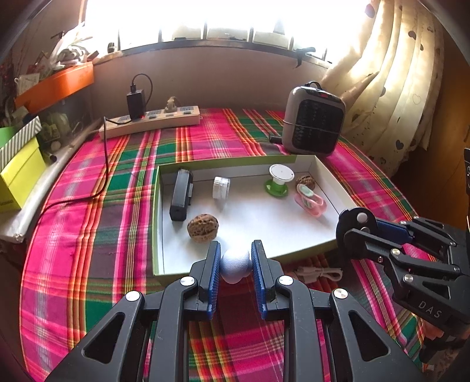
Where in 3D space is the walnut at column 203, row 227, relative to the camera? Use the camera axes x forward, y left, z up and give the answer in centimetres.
(17.1, 3.1, -2.7)

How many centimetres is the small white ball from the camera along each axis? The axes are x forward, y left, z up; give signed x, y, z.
(10.7, 0.0, -3.8)

